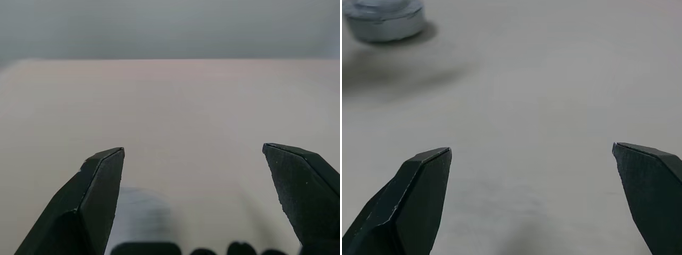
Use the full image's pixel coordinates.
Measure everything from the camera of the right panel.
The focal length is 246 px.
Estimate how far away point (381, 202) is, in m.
0.062
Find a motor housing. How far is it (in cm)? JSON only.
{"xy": [383, 15], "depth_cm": 26.3}
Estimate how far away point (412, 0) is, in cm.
29.1
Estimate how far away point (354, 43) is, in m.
0.281
